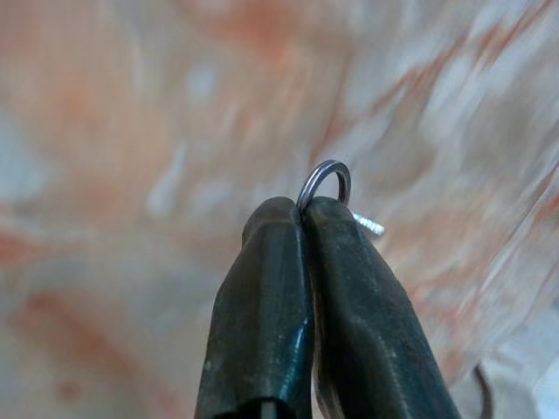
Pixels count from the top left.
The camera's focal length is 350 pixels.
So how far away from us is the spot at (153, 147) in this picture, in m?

0.125

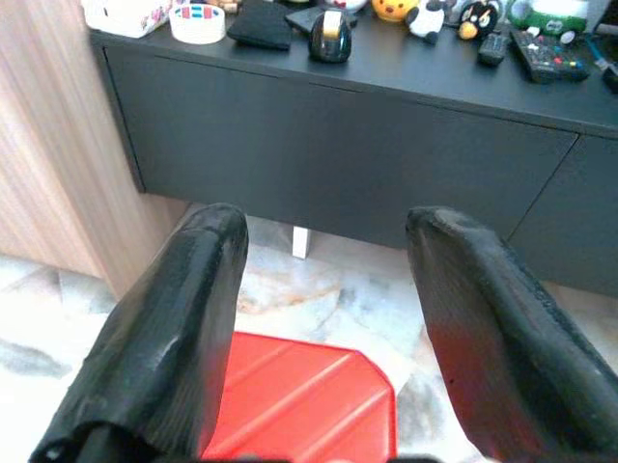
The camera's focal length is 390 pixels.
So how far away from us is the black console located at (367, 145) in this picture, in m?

0.644

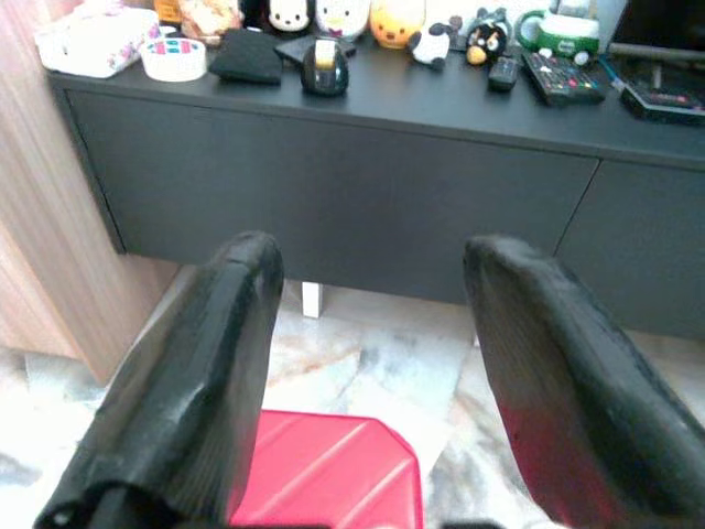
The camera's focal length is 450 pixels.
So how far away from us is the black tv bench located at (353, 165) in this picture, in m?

0.641

